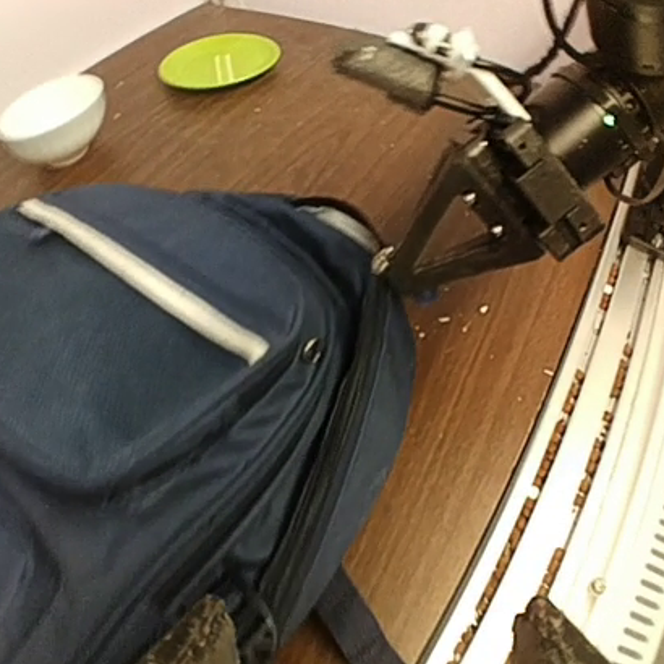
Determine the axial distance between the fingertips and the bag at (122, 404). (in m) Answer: 0.108 m
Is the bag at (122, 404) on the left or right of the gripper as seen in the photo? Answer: Left
